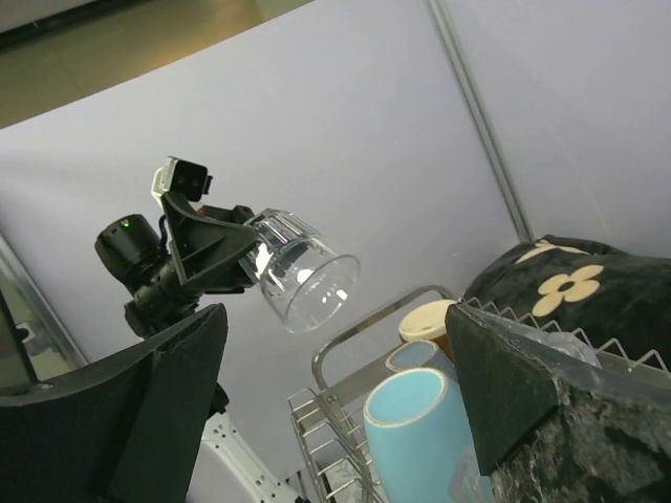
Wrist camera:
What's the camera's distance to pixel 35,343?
776 mm

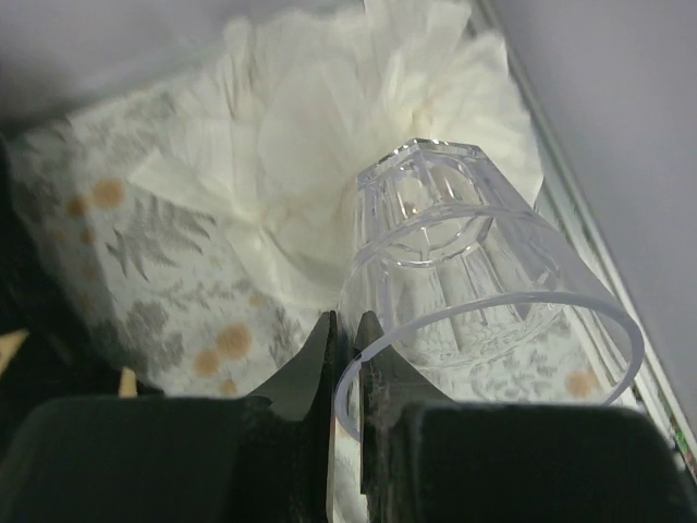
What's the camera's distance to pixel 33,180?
522 mm

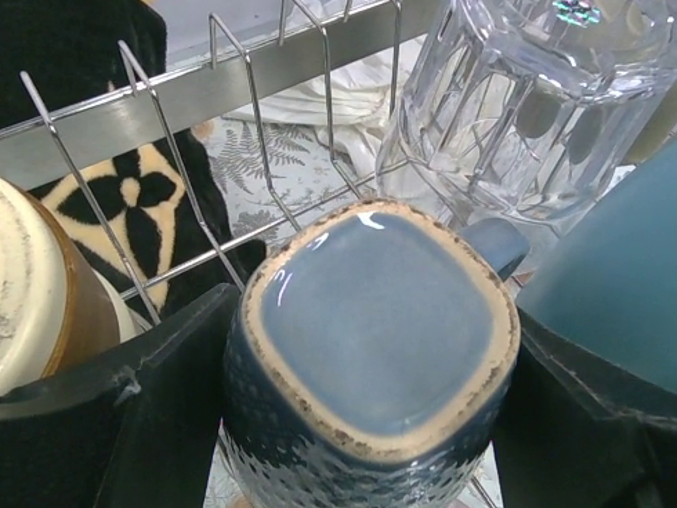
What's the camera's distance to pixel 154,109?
187 mm

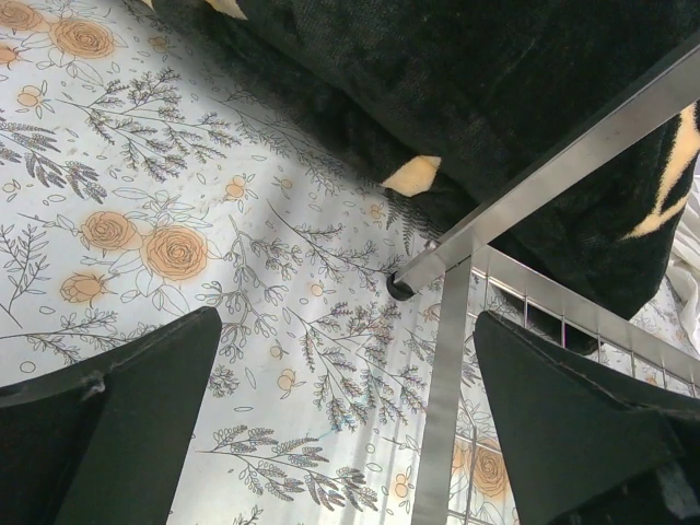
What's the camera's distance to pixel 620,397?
77 mm

